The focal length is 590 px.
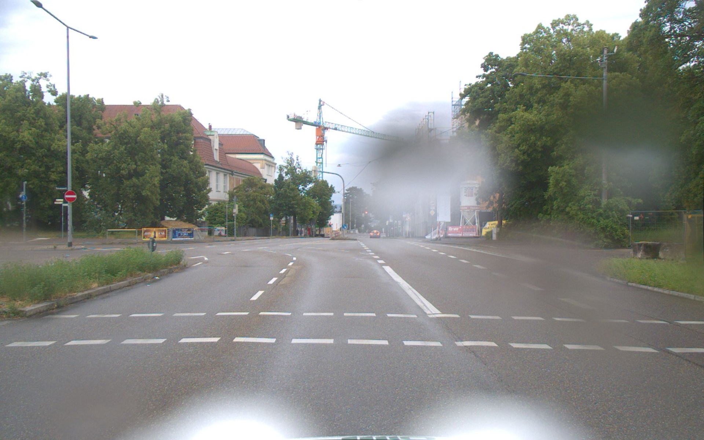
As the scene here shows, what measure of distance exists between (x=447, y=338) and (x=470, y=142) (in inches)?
1832

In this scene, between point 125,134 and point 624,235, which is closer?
point 624,235

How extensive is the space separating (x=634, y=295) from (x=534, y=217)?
30754 millimetres

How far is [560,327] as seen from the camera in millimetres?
8793

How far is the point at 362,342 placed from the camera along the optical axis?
7.49 m

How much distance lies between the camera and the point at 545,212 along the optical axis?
42.3 meters

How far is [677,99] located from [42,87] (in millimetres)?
49396

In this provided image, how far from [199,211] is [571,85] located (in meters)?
40.8

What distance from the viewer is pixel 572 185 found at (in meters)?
35.3

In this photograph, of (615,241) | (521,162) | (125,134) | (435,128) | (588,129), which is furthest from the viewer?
(435,128)

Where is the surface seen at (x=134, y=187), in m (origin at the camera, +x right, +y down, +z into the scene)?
(-18.55, -2.25, 49.17)

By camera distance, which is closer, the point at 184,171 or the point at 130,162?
the point at 130,162

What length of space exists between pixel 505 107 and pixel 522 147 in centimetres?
579

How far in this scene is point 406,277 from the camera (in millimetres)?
16270

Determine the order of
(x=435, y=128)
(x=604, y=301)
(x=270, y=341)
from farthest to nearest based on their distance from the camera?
(x=435, y=128), (x=604, y=301), (x=270, y=341)

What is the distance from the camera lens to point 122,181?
169 feet

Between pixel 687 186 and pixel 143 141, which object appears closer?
pixel 687 186

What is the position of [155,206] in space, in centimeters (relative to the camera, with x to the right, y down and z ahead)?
(-1973, -93, 5767)

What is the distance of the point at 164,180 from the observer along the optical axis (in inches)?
2289

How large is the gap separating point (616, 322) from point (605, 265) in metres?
9.24

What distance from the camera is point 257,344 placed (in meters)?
7.29

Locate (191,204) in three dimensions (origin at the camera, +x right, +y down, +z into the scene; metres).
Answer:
(-17.17, -1.15, 61.18)

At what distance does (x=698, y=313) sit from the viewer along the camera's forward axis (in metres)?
10.7
